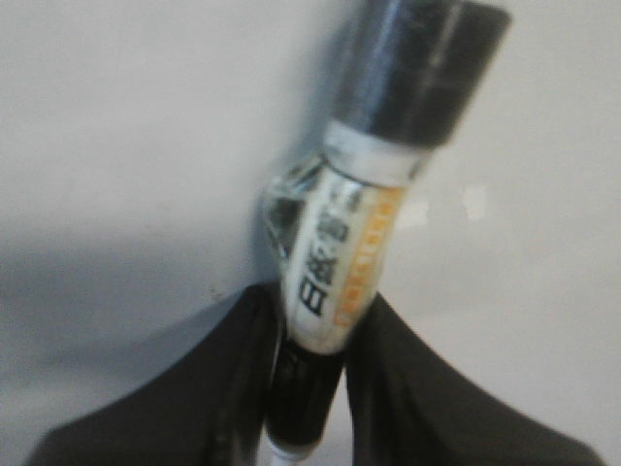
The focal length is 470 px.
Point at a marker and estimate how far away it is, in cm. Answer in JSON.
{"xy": [417, 55], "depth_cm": 8.1}
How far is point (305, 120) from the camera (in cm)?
10.1
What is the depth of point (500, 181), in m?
0.117
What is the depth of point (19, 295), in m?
0.109
